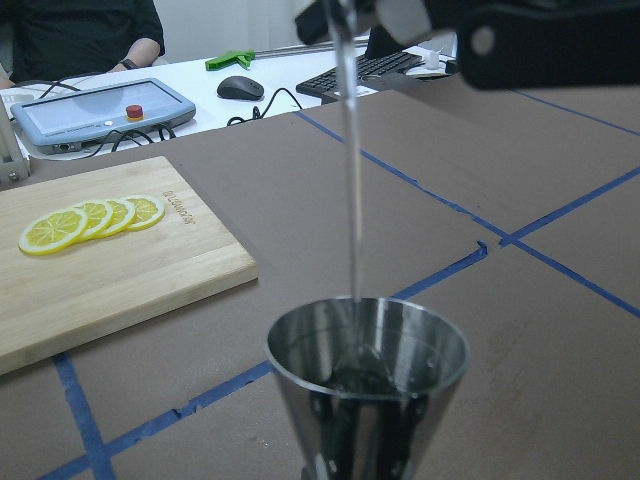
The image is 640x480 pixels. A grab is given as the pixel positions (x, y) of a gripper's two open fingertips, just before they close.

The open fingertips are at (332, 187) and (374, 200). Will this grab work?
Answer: Yes

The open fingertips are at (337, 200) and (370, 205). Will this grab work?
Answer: Yes

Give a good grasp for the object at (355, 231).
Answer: [[338, 189], [366, 190]]

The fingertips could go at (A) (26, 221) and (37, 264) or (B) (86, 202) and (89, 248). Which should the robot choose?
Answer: B

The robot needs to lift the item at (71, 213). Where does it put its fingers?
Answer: [[73, 201], [94, 249]]

